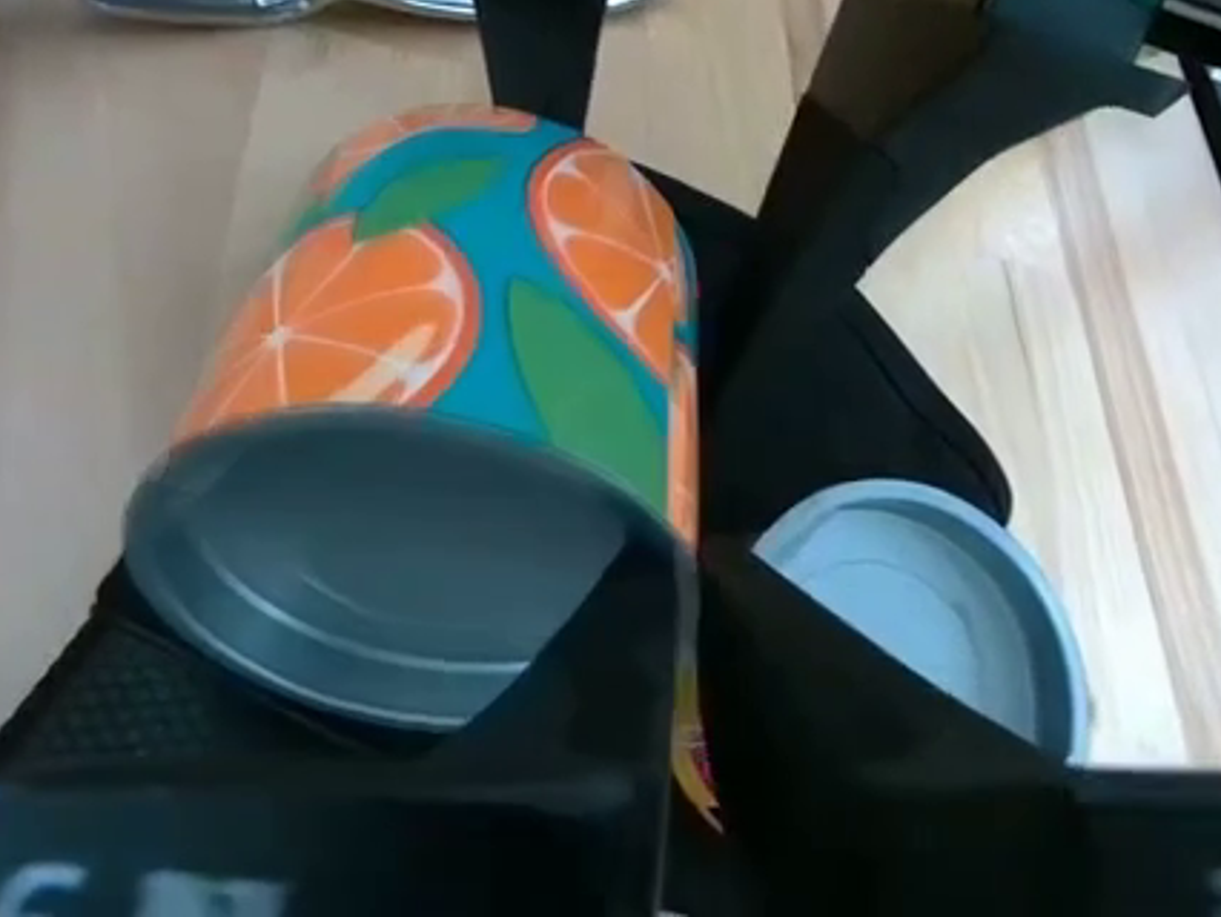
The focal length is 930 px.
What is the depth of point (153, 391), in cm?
16.8
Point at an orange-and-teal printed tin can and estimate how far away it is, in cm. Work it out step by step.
Pixel: (331, 454)
Opposite edges: (320, 703), (601, 148)
Apparent span = √((601 − 320)² + (703 − 148)²) = 622 px
Real span ≈ 8.4 cm
Distance = focal length × real span ÷ apparent span = 930 × 8.4 ÷ 622 = 12.6 cm
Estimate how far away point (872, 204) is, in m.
0.134
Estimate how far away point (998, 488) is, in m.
0.205
